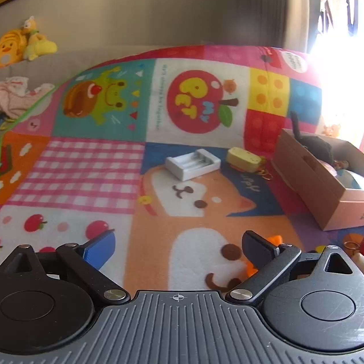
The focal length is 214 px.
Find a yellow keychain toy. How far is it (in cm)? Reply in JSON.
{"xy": [244, 159], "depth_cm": 32.3}
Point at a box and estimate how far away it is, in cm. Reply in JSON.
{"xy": [329, 186], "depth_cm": 22.5}
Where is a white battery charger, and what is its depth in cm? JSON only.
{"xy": [193, 163], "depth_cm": 33.8}
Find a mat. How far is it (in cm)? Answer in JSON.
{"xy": [91, 169], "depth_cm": 32.2}
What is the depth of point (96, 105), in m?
0.39
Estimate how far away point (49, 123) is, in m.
0.38
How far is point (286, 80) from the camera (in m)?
0.40
